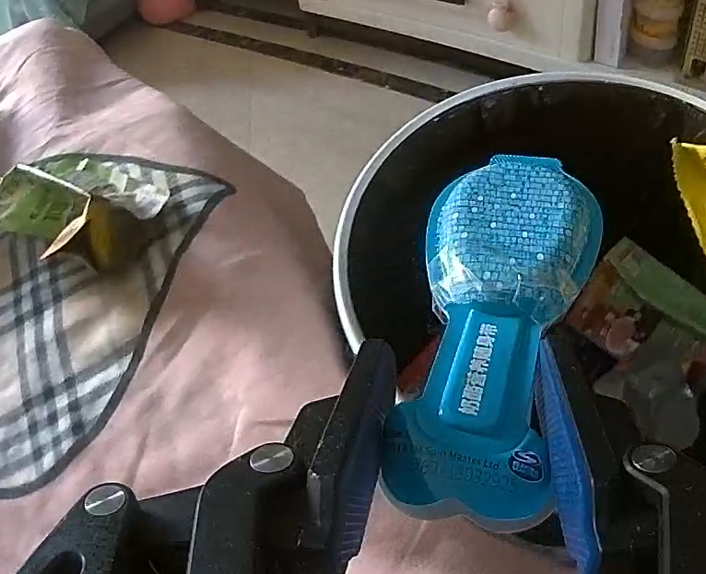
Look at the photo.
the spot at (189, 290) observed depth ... 9.2 inches
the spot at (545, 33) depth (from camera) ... 35.2 inches
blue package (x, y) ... (488, 287)
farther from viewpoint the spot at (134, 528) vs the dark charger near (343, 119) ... no dark charger visible
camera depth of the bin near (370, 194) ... 9.1 inches
